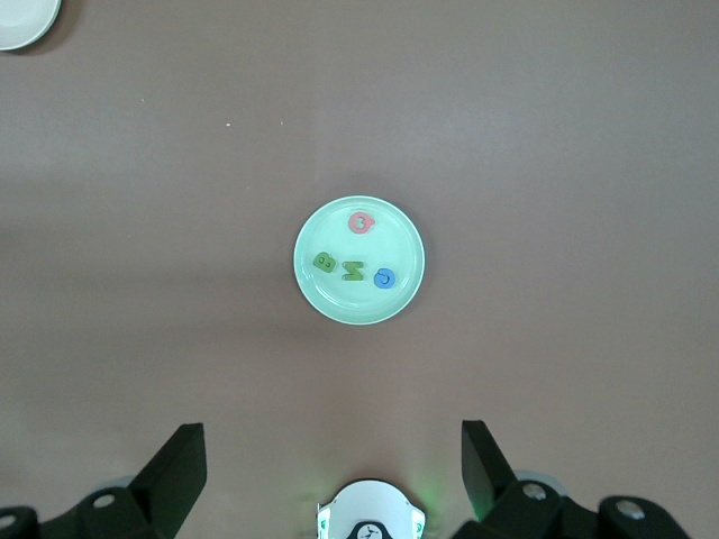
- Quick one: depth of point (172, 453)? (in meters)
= 0.126
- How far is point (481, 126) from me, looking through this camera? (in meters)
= 0.640
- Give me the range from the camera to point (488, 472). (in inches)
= 4.6
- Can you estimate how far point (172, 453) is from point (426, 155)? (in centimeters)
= 59.1
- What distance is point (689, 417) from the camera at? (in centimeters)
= 71.1
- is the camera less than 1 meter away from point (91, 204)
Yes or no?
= yes
